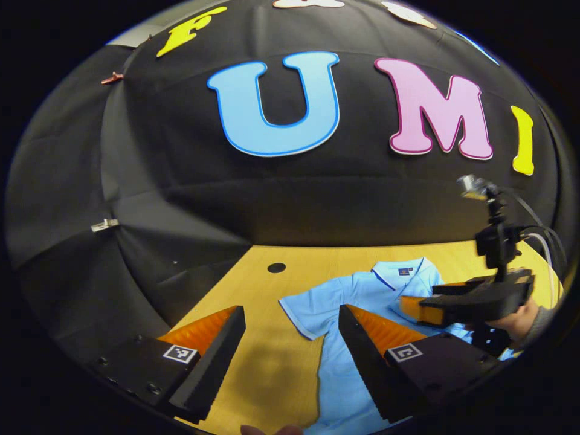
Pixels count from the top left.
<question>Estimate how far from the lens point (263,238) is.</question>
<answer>about 640 mm</answer>
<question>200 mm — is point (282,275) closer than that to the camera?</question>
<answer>no</answer>
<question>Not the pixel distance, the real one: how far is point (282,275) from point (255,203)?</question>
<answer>about 243 mm</answer>
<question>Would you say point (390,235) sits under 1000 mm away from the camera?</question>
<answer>yes</answer>
